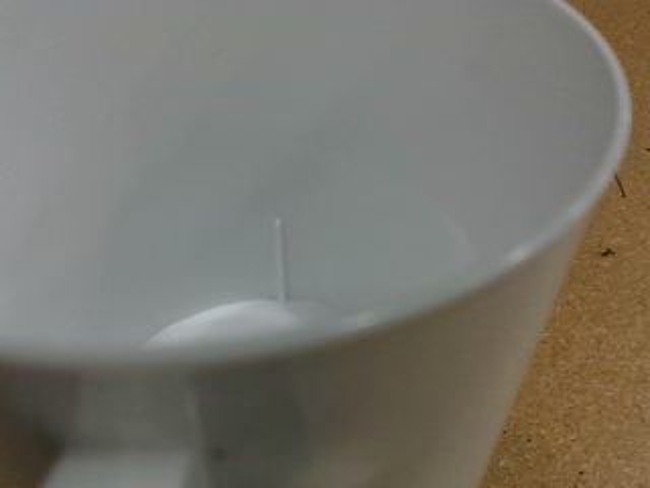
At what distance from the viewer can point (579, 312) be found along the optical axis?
31.1 centimetres

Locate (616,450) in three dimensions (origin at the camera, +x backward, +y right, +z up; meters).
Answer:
(-0.260, 0.117, -0.086)

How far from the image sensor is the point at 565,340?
29.9 cm

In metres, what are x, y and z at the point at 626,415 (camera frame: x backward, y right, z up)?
(-0.271, 0.126, -0.075)

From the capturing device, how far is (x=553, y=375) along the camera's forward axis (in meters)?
0.28

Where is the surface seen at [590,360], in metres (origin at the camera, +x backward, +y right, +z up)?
(-0.291, 0.118, -0.055)

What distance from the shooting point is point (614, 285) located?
1.063 feet

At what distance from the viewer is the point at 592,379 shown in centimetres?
28.4

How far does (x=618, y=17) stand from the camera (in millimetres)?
534

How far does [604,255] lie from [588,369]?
78mm

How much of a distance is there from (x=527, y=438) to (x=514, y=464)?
0.01 m

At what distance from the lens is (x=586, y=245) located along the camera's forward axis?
0.34 m

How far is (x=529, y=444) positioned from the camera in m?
0.26

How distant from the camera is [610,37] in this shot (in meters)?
0.51
